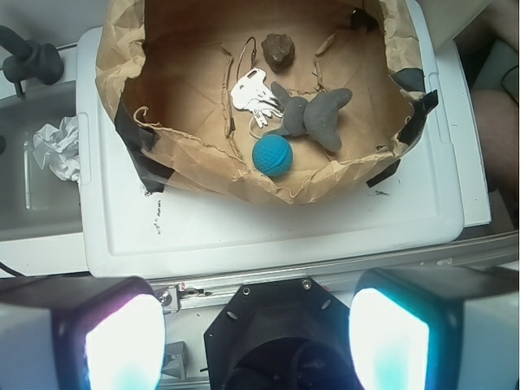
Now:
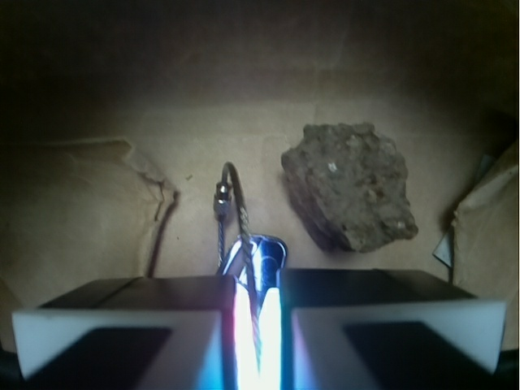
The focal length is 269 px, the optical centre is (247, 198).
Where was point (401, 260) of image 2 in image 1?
[299, 74]
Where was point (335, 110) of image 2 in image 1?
[279, 31]
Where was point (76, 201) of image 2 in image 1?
[207, 60]
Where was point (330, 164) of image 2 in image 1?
[271, 42]
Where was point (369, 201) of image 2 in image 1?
[279, 49]
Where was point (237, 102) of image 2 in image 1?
[249, 31]
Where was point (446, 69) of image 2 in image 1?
[317, 14]
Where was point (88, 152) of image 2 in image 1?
[208, 47]
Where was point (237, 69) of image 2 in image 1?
[249, 21]
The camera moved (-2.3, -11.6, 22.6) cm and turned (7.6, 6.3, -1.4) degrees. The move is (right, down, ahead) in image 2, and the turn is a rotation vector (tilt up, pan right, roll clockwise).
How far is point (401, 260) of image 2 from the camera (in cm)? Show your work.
Same point in image 1: (299, 74)
Lens distortion: too large to triangulate
Depth ≈ 8.6 cm
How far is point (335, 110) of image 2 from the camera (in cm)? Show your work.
Same point in image 1: (279, 31)
Lens distortion: too large to triangulate
Depth ≈ 9.1 cm
